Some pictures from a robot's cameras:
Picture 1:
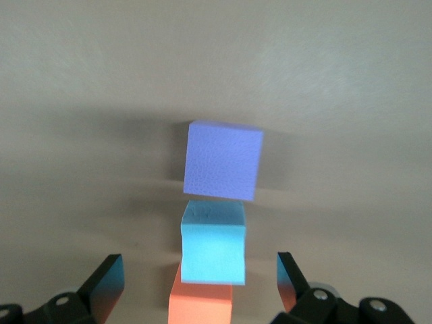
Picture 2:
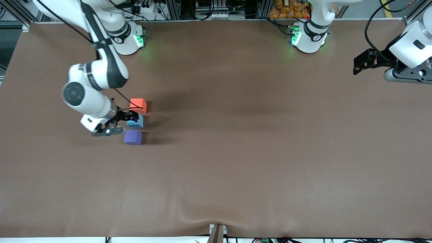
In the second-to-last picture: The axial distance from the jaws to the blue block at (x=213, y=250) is 5.6 centimetres.
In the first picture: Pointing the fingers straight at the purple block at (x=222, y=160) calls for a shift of 1.6 centimetres to the right and 5.4 centimetres up.
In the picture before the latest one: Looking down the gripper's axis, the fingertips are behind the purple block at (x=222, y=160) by 6.4 centimetres.
